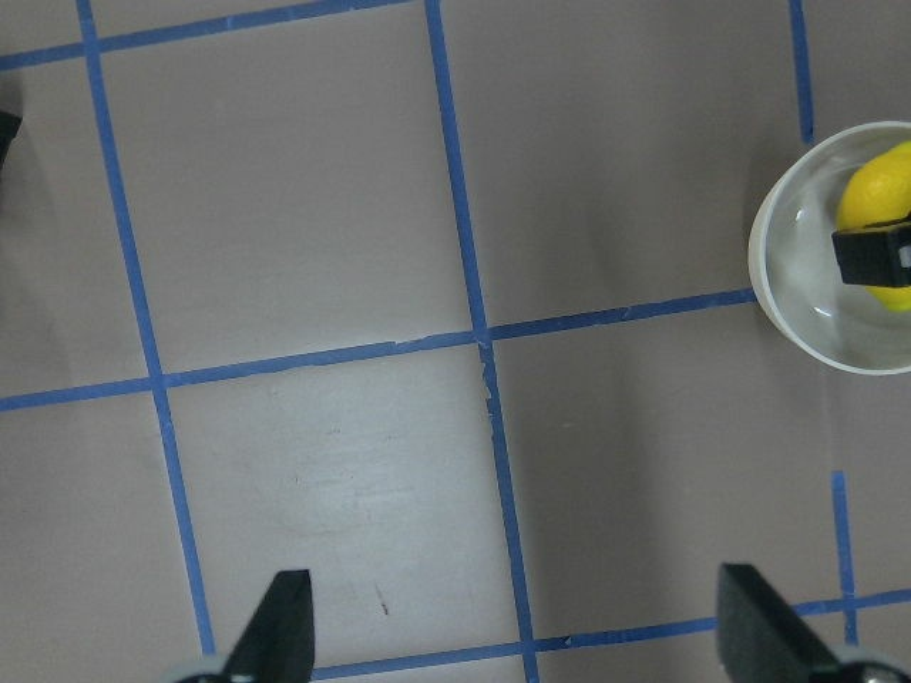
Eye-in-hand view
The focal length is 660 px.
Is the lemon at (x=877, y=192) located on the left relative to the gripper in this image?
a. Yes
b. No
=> b
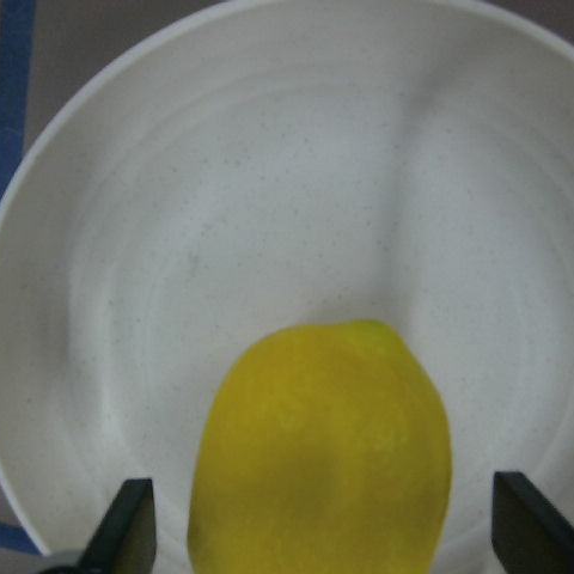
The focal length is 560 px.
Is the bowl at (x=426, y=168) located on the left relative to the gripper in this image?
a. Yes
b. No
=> b
